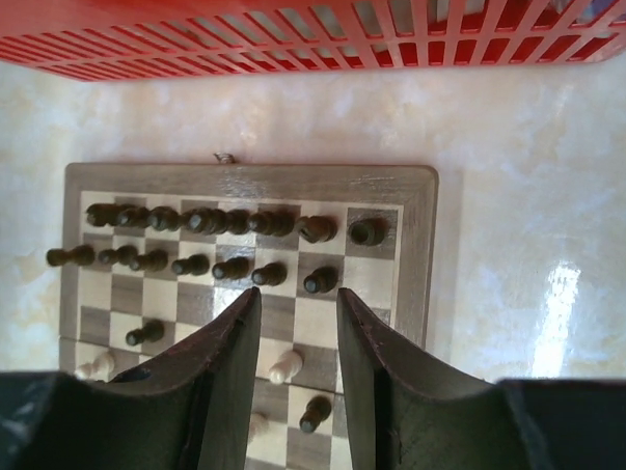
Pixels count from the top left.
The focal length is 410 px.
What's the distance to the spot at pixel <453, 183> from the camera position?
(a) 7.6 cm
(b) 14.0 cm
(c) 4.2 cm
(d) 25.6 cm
(d)

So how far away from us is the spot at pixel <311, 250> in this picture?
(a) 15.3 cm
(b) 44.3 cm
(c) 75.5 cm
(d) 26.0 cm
(d)

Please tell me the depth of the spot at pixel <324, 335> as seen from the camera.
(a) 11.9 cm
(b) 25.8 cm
(b)

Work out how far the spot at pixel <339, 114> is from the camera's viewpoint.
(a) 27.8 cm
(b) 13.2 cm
(a)

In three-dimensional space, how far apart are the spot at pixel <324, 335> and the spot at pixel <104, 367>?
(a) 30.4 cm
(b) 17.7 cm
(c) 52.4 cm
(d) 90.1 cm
(b)

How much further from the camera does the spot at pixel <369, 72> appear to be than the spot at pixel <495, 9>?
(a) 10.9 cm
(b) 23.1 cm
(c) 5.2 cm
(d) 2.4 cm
(a)

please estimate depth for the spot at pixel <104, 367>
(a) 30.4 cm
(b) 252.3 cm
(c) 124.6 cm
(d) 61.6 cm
(a)

